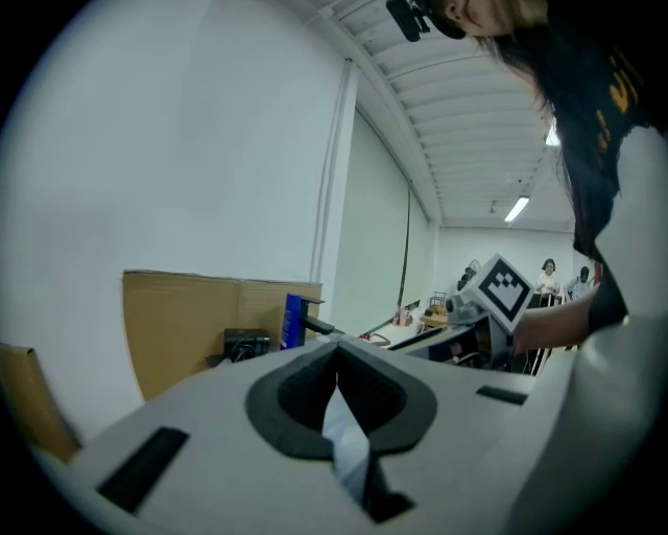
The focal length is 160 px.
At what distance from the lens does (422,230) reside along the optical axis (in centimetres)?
294.7

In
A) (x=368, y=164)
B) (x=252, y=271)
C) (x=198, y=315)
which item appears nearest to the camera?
(x=198, y=315)

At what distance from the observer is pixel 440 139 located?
1.497 metres

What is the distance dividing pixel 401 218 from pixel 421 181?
95.2cm

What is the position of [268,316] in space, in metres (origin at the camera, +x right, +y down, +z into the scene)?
(-0.207, 0.155, 0.456)

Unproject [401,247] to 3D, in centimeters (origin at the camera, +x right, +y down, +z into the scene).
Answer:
(87.3, -25.4, 198.6)

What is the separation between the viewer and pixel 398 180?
1.809m

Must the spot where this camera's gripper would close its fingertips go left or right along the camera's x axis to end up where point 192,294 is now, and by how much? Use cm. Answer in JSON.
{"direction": "left", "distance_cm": 35.9}

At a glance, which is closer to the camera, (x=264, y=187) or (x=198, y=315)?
(x=198, y=315)

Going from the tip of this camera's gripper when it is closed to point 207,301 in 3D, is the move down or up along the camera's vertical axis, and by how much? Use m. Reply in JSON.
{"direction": "down", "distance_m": 0.036}

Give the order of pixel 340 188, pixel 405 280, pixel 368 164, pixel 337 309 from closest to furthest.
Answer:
pixel 340 188
pixel 337 309
pixel 368 164
pixel 405 280

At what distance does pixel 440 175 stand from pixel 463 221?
216.6 centimetres

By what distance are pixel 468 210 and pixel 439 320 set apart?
9.491ft

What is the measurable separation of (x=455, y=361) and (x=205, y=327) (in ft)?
1.664

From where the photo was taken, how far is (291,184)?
0.522 meters

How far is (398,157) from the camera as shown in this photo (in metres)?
1.715

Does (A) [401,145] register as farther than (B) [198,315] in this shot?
Yes

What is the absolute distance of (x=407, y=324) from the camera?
6.606 ft

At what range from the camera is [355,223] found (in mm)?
1142

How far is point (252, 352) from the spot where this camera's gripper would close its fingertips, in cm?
33.4

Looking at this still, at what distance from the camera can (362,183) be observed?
119.1 centimetres

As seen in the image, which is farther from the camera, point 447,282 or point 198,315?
point 447,282

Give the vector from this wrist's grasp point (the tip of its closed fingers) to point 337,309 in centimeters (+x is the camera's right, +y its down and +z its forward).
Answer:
(0.8, 24.7, 95.0)

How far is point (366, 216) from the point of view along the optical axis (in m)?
1.263

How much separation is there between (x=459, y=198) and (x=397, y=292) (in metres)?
2.685

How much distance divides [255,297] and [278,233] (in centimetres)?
21.8

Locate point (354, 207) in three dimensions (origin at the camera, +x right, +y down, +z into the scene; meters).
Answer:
(0.140, -0.436, 1.119)
